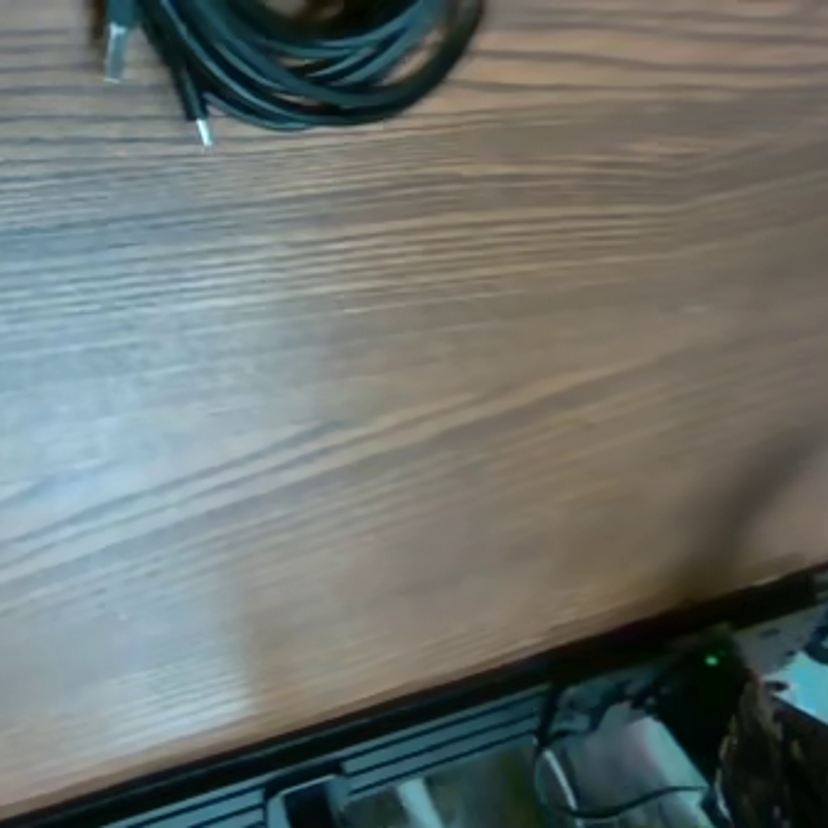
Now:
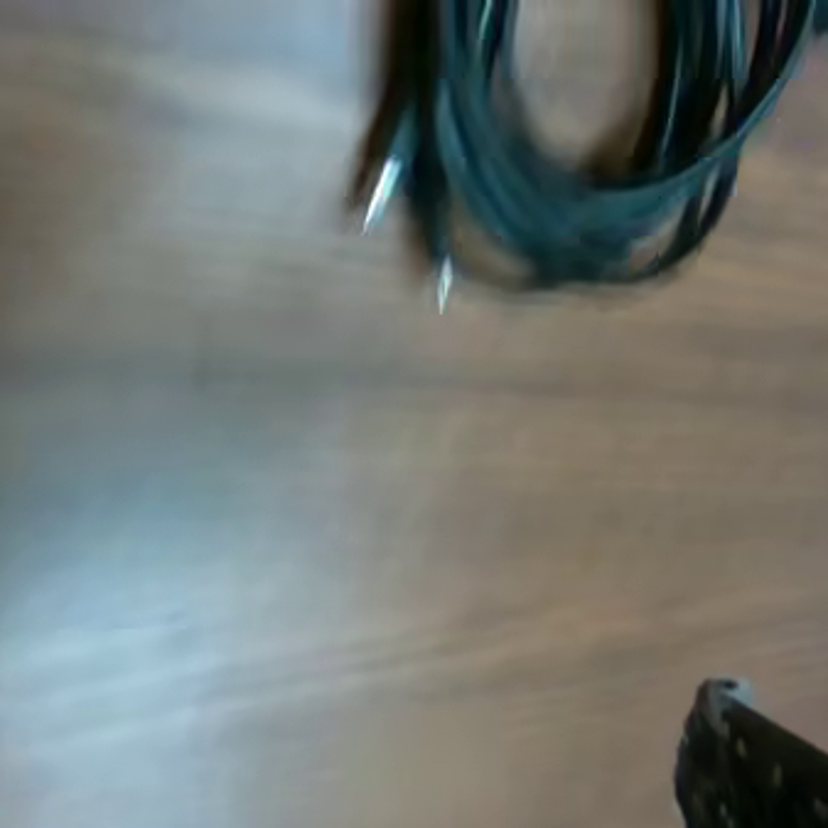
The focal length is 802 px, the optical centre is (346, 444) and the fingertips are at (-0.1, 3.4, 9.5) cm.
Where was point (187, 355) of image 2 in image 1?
out of view
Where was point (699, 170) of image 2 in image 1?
[427, 1]
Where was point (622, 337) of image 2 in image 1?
[410, 150]
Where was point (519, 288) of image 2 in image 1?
[291, 119]
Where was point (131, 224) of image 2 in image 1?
out of view
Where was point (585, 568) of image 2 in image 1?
[418, 369]
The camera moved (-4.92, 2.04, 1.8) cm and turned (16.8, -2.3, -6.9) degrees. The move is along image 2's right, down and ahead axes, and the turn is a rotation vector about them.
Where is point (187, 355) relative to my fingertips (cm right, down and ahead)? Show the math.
Same point in image 1: out of view, so can't triangulate
Estimated depth ≈ 21.9 cm
Right of the camera = (x - centre x) × depth / focal length = (187 - 346) × 21.9 / 802 = -4.3 cm
Down from the camera = (y - centre y) × depth / focal length = (355 - 444) × 21.9 / 802 = -2.4 cm
From the fingertips = (right, down, depth) - fingertips = (-4.3, -2.4, 21.9) - (-0.1, 3.4, 9.5) = (-4.2, -5.8, 12.4) cm
Would the fingertips close on that exact spot? no
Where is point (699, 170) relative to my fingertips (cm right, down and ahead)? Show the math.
Same point in image 1: (427, 1)
Lens distortion: small
Corrected for the turn = (427, 1) rotated by (-16.8, 2.3, 6.9) degrees = (484, 283)
Disparity in x = 484 - 699 = -215 px
Pixels from centre = 484 - 346 = 138 px
Depth = (focal length × move right - pixels from centre × move ahead) / disparity = (802 × (-4.92) - 138 × 1.8) / (-215) = (-3945.84 - 248.4) / (-215) = -4194.24 / (-215) = 19.5 cm
Right of the camera = (x - centre x) × depth / focal length = (699 - 346) × 19.5 / 802 = 8.6 cm
Down from the camera = (y - centre y) × depth / focal length = (170 - 444) × 19.5 / 802 = -6.7 cm
From the fingertips = (right, down, depth) - fingertips = (8.6, -6.7, 19.5) - (-0.1, 3.4, 9.5) = (8.7, -10.1, 10.0) cm
Would the fingertips close on that exact spot? no
